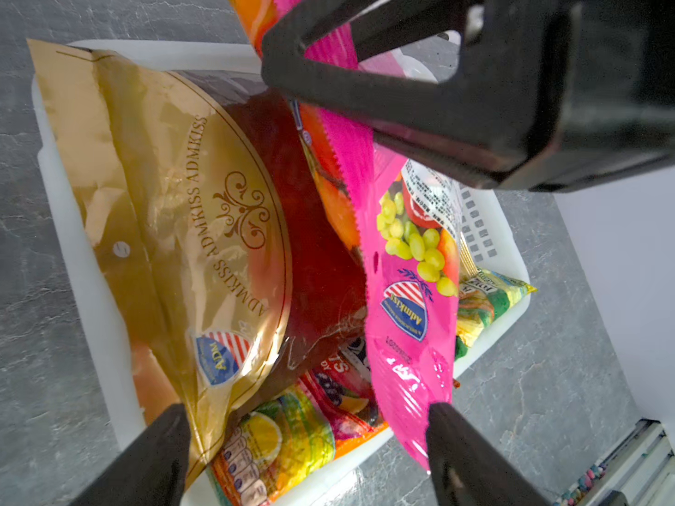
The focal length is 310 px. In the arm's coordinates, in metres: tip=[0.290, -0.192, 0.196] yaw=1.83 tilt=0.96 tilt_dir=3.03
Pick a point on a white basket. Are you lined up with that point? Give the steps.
White basket: at (72, 239)
Where the gripper would land, going straight down: (233, 404)
Error right in the image ≈ -0.085 m
Error up in the image ≈ 0.068 m
Image right, in the arm's axes = (cos(yaw), sin(yaw)) = (cos(1.83), sin(1.83)) = (-0.256, 0.967)
Image up, in the arm's axes = (-sin(yaw), cos(yaw)) = (-0.967, -0.256)
Move = error right * image right + error up * image up = -0.085 * (-0.256, 0.967) + 0.068 * (-0.967, -0.256) = (-0.044, -0.100) m
Goal = tip + move = (0.290, -0.192) + (-0.044, -0.100) = (0.246, -0.292) m
Length of the move = sqrt((-0.044)^2 + (-0.100)^2) = 0.109 m
Lined up (within 0.02 m)? 0.109 >= 0.02, so no
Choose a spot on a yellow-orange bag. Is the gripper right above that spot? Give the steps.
Yellow-orange bag: at (280, 440)
Where the gripper would land, going straight down: (233, 404)
Error right in the image ≈ 0.024 m
Error up in the image ≈ -0.017 m
Image right, in the arm's axes = (cos(yaw), sin(yaw)) = (cos(1.83), sin(1.83)) = (-0.256, 0.967)
Image up, in the arm's axes = (-sin(yaw), cos(yaw)) = (-0.967, -0.256)
Move = error right * image right + error up * image up = 0.024 * (-0.256, 0.967) + (-0.017) * (-0.967, -0.256) = (0.010, 0.028) m
Goal = tip + move = (0.290, -0.192) + (0.010, 0.028) = (0.300, -0.164) m
Length of the move = sqrt(0.010^2 + 0.028^2) = 0.030 m
Lined up (within 0.02 m)? 0.030 >= 0.02, so no
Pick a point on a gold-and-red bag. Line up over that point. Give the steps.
Gold-and-red bag: at (182, 219)
Where the gripper would land, going straight down: (233, 404)
Error right in the image ≈ -0.039 m
Error up in the image ≈ 0.083 m
Image right, in the arm's axes = (cos(yaw), sin(yaw)) = (cos(1.83), sin(1.83)) = (-0.256, 0.967)
Image up, in the arm's axes = (-sin(yaw), cos(yaw)) = (-0.967, -0.256)
Move = error right * image right + error up * image up = -0.039 * (-0.256, 0.967) + 0.083 * (-0.967, -0.256) = (-0.070, -0.059) m
Goal = tip + move = (0.290, -0.192) + (-0.070, -0.059) = (0.220, -0.251) m
Length of the move = sqrt((-0.070)^2 + (-0.059)^2) = 0.092 m
Lined up before moving (within 0.02 m)? 0.092 >= 0.02, so no
